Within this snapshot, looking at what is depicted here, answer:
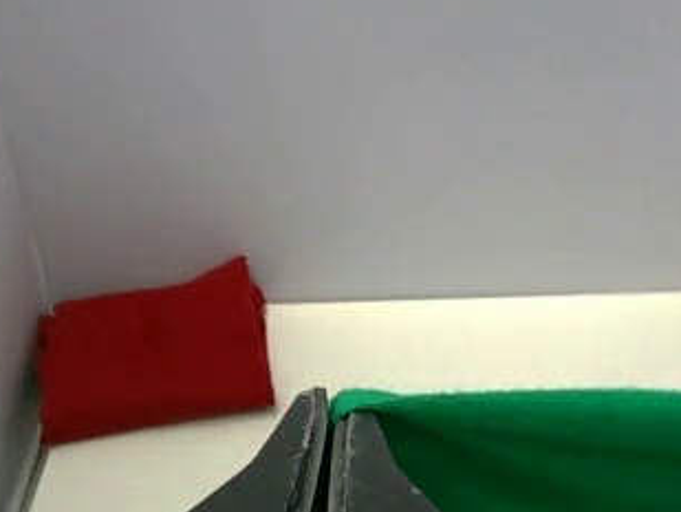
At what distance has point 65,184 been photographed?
0.93 m

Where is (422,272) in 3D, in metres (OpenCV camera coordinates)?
(0.096, 0.020, 1.004)

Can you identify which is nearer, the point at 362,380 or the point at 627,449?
the point at 627,449

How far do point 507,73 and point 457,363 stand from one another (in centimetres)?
30.5

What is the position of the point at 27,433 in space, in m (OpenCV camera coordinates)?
(-0.325, 0.186, 0.898)

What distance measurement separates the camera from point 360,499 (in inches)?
3.65

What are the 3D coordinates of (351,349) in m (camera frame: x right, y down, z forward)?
(0.013, 0.103, 0.943)

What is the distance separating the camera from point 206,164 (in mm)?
923

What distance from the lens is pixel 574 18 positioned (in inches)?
33.46

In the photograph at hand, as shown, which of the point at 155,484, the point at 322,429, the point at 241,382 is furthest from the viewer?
the point at 241,382

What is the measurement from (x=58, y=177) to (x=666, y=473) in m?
0.87

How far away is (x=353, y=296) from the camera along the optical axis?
3.342 ft

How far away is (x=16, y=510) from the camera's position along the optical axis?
0.79 meters

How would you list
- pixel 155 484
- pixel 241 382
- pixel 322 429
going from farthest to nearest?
pixel 241 382, pixel 155 484, pixel 322 429

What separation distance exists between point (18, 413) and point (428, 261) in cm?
47.1

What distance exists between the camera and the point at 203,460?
0.81m

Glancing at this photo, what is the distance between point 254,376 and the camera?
865 mm

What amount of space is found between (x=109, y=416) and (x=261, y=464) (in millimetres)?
765

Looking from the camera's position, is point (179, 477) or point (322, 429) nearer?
point (322, 429)

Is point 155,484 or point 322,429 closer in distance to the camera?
point 322,429

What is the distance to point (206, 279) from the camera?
3.194 ft

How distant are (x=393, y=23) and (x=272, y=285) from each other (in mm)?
332

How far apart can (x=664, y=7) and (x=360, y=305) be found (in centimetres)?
45.3
